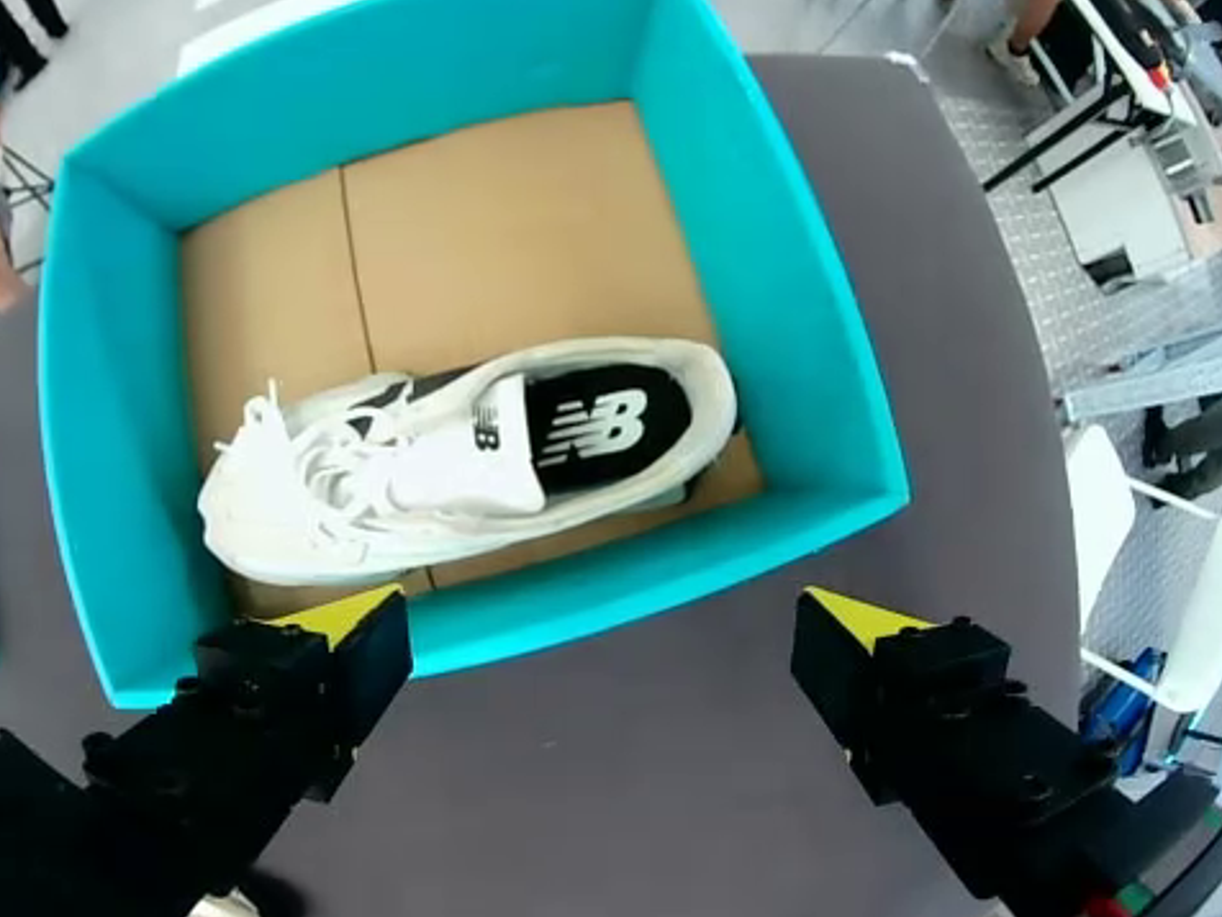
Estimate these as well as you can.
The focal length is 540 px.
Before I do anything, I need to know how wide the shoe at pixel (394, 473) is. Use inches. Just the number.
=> 2.9
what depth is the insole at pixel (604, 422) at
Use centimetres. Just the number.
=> 27.2
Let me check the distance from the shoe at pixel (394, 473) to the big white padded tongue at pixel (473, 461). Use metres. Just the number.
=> 0.039
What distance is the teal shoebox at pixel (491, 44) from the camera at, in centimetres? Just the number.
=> 25.4
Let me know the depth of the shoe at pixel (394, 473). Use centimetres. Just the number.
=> 21.3
